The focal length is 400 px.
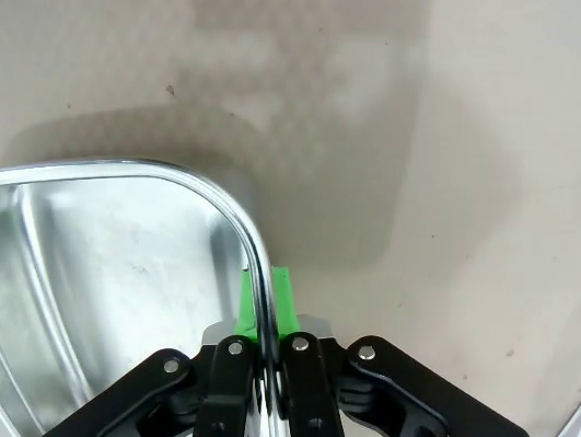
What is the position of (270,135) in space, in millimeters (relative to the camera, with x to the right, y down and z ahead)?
(-7, -29, 138)

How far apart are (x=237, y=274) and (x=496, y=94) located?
0.121 meters

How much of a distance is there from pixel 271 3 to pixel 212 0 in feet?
0.067

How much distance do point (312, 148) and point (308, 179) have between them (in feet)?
0.038

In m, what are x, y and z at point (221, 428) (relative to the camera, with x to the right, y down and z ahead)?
(-0.015, 0.046, 0.077)

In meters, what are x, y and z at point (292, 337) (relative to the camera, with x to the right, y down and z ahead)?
(0.001, 0.034, 0.109)

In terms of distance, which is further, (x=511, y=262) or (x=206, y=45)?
(x=511, y=262)

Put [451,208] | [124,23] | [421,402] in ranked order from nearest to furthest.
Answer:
1. [421,402]
2. [124,23]
3. [451,208]

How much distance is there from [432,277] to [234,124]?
0.100 metres

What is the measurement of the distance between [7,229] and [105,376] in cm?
9.0

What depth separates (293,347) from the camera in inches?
4.09

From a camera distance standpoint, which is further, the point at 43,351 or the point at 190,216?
the point at 43,351

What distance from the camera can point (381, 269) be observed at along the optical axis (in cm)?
15.7

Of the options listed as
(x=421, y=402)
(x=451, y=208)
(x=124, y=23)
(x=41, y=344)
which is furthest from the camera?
(x=41, y=344)

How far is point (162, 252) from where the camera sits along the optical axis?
0.501ft

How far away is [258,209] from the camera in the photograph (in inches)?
5.85

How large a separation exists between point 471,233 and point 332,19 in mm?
98

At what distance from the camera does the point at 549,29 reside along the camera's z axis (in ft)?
0.386

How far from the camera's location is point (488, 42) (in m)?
0.122

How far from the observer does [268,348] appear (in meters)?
0.114

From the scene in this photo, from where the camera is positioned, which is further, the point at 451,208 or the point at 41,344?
the point at 41,344

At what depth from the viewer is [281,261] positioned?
157 millimetres

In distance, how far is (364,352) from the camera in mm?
102
